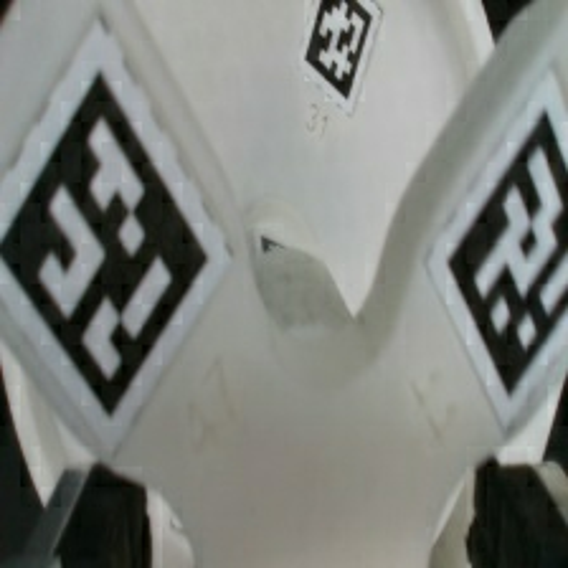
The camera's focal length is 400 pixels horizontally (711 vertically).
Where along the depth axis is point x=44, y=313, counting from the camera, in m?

Estimated at 0.050 metres.

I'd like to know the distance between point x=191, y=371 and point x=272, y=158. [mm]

roughly 115 millimetres

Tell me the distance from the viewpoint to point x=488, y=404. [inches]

It's roughly 2.2 inches from the lens.

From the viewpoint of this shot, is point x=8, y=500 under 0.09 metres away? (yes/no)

No

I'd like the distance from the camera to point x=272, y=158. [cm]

Close to 16.3 centimetres.

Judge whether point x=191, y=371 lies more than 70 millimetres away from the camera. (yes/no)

No

